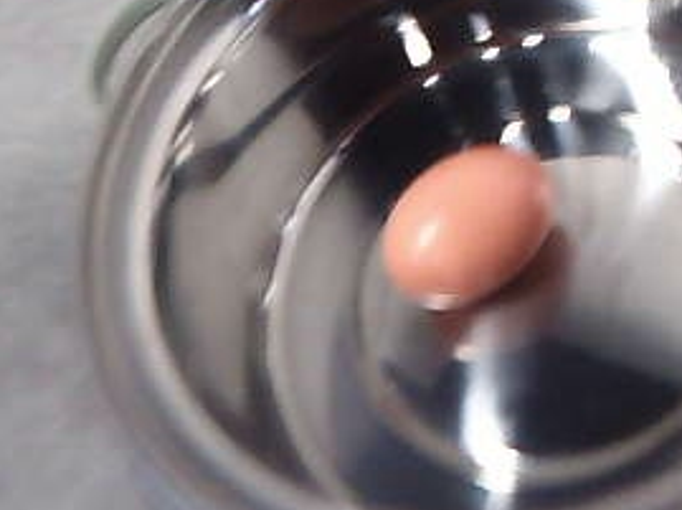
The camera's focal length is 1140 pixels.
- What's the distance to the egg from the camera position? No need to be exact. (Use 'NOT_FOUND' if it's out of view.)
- 343mm
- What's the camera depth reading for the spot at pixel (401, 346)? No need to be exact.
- 380mm
